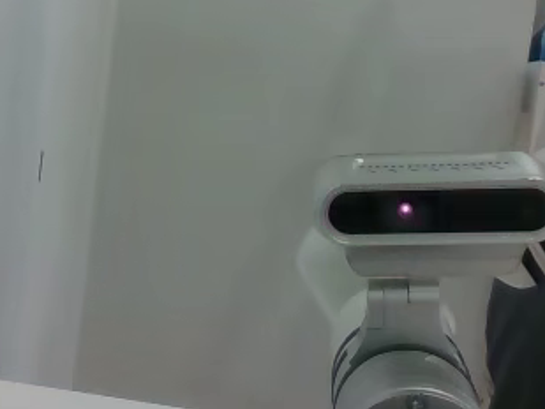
Tell me the distance from the viewpoint to point (122, 293). Answer in centimeters. Roughly 187 cm.
Roughly how far is point (37, 104) from point (122, 293) in the actual scene in centimeters? Roughly 56 cm.
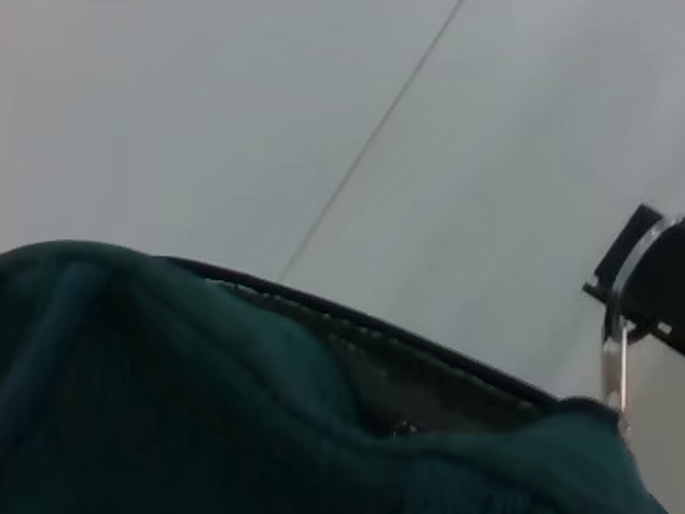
Tell me the distance from the viewpoint to point (652, 472). Answer in centimeters. Roughly 175 cm.
Roughly how far is point (533, 71) from point (457, 130) in the actual scene in centimeters? Roughly 9 cm.
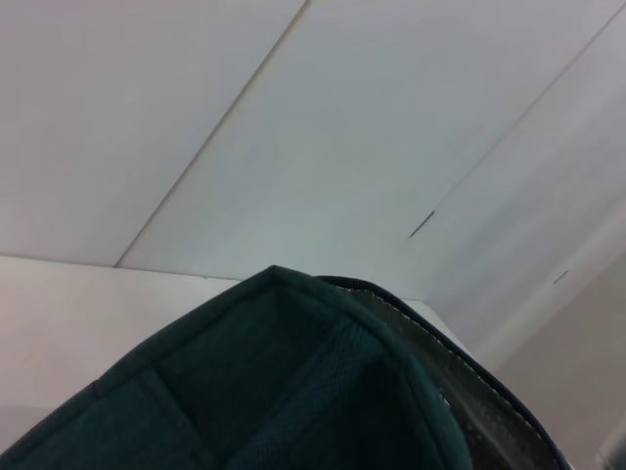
Tell me the distance from the viewpoint to point (344, 221). Answer in centimeters. Roughly 62 cm.
Roughly how far is point (344, 221) from point (334, 61) in the actual scene in centimeters? Roughly 21 cm.
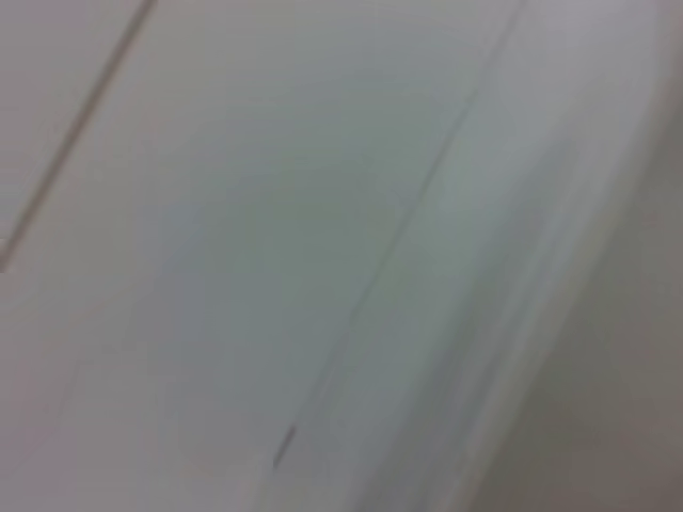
Tell me the distance from the viewpoint to point (121, 254). Answer in centimeters. Roughly 37 cm.
Roughly how far is point (61, 494) from point (180, 372) in the actual scene in centimeters? Roughly 10 cm.
